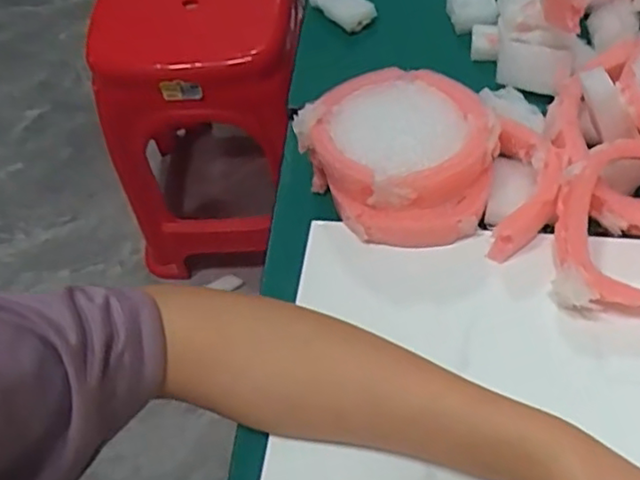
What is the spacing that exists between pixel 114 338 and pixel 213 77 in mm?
679

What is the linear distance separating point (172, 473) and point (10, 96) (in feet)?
3.096

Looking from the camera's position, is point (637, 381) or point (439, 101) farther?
point (439, 101)

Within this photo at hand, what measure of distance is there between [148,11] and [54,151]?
22.09 inches

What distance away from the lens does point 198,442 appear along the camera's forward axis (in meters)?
1.116

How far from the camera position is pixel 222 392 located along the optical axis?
308 mm

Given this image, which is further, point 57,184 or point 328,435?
point 57,184

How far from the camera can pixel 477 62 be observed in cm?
47.3

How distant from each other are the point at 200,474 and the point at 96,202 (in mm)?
565

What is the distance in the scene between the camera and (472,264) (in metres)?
0.368

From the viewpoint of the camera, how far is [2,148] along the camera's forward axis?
151.7 centimetres

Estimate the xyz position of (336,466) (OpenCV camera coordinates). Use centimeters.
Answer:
(1.0, 11.1, 32.1)

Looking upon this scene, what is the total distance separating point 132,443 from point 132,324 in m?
0.870

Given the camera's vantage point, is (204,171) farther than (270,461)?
Yes

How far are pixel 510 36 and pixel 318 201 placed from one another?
180 millimetres

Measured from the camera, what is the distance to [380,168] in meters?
0.356

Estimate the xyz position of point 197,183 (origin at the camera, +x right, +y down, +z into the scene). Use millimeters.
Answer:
(-259, -126, 1472)

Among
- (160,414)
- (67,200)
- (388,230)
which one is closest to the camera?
(388,230)

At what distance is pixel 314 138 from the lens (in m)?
0.380

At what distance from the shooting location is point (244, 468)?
0.331 metres

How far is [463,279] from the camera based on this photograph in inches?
14.29

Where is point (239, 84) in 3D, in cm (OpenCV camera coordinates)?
(-10.8, -21.9, 93.1)

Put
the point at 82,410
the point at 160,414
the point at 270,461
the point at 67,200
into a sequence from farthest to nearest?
the point at 67,200 → the point at 160,414 → the point at 270,461 → the point at 82,410
